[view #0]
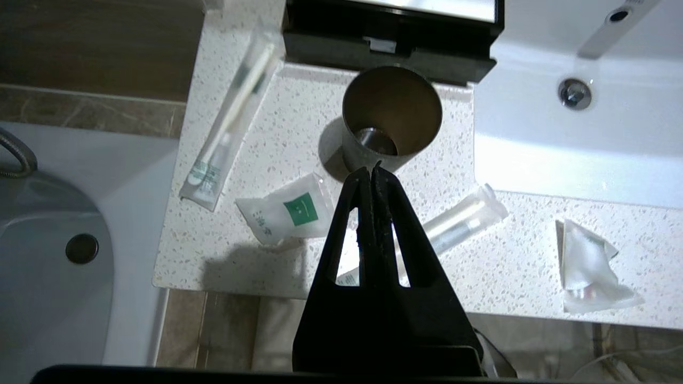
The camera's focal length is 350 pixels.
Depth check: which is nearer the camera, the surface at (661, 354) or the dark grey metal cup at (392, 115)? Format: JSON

{"value": "dark grey metal cup at (392, 115)"}

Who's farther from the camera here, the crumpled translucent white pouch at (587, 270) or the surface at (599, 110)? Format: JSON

{"value": "surface at (599, 110)"}

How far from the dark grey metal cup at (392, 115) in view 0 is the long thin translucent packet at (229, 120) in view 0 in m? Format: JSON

{"value_m": 0.16}

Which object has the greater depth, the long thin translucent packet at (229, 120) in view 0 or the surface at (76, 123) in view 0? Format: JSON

{"value": "surface at (76, 123) in view 0"}

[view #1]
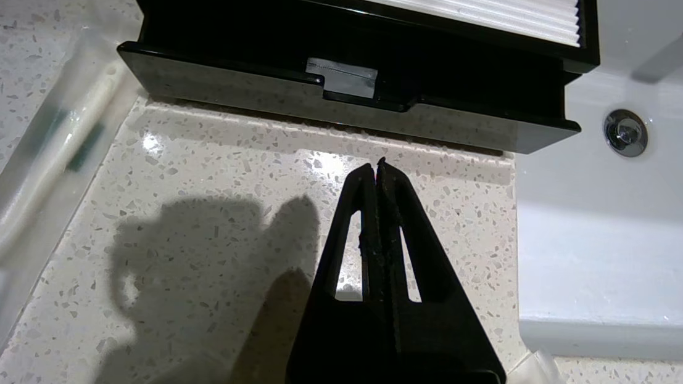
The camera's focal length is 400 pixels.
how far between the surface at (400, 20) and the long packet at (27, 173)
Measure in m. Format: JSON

{"value_m": 0.19}

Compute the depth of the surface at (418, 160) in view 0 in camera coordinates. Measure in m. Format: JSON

{"value_m": 0.37}

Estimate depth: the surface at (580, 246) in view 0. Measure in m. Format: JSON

{"value_m": 0.35}

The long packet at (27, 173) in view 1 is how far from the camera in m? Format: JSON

{"value_m": 0.19}

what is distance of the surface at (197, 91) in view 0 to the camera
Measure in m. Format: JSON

{"value_m": 0.37}

